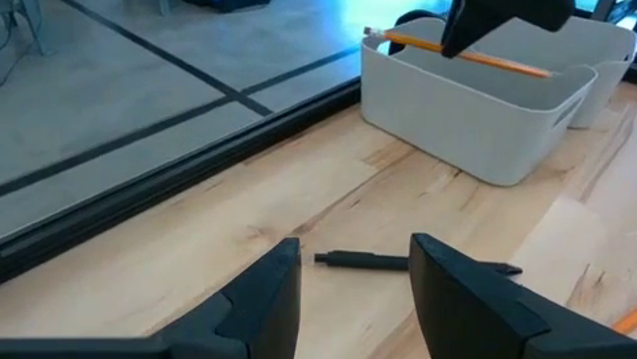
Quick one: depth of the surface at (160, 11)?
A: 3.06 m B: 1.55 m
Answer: A
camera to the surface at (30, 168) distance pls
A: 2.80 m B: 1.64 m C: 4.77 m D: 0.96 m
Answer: B
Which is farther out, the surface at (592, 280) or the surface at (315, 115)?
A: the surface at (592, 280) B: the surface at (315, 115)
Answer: B
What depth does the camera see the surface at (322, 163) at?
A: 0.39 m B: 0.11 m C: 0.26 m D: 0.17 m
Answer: A
